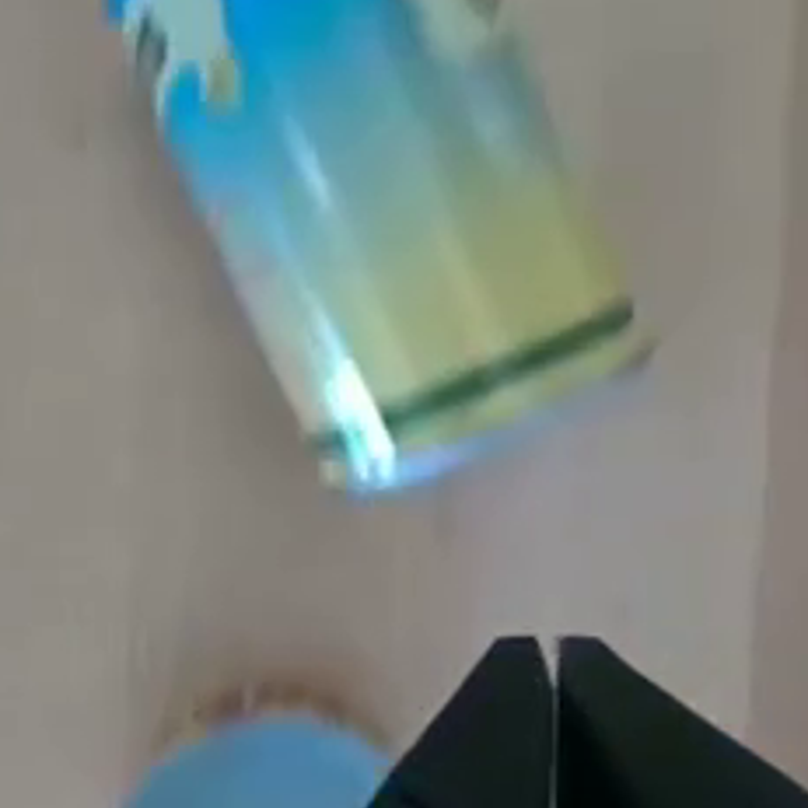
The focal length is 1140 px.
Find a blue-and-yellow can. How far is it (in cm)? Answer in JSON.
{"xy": [369, 187], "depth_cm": 18.1}
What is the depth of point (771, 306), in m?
0.258
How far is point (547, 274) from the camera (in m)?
0.186
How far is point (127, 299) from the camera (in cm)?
23.8
